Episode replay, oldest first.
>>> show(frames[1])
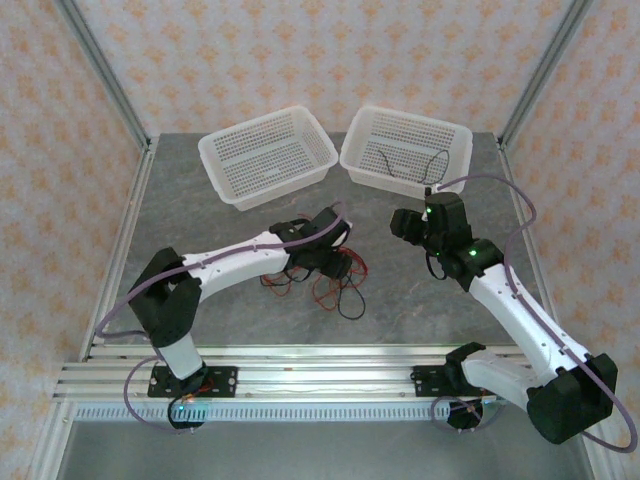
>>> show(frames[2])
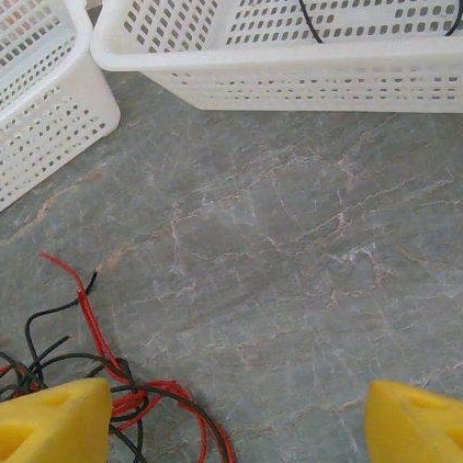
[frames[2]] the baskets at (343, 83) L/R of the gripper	Right.
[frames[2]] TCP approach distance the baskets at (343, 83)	9 inches.
